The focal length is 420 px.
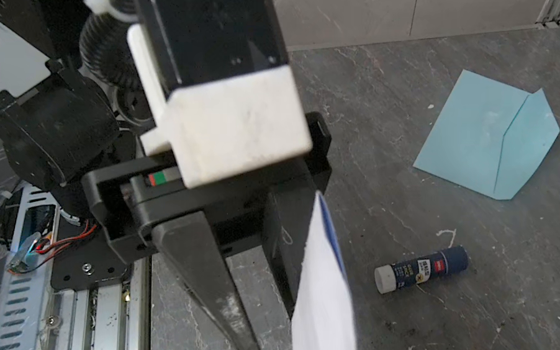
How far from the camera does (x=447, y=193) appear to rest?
1.593 ft

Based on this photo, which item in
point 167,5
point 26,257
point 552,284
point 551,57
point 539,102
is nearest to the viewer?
point 167,5

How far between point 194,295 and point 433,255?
0.30m

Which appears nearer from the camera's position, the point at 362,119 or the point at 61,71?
the point at 61,71

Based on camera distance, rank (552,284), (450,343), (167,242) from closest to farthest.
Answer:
(167,242) < (450,343) < (552,284)

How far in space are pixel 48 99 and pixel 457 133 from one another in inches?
17.77

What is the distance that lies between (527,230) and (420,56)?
12.82 inches

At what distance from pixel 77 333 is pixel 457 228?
399 mm

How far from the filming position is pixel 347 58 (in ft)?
2.17

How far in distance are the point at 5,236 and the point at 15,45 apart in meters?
0.21

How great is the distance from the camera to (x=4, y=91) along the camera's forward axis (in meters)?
0.37

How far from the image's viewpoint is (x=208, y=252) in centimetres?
17.6

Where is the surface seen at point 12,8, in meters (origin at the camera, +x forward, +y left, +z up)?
(0.237, 0.121, 0.071)

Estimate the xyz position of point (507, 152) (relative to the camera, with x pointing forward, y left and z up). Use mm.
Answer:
(515, -301, 28)

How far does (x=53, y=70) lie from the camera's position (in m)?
0.40

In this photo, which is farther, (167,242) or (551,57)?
(551,57)

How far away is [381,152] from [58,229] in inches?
14.50

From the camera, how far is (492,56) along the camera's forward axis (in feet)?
2.15

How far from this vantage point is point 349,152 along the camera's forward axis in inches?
21.19

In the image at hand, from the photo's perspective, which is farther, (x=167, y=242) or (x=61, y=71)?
(x=61, y=71)

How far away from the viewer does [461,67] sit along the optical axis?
63.8cm

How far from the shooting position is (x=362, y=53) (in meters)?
0.67

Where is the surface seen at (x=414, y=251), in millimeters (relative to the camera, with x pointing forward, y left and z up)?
(438, -149, -80)
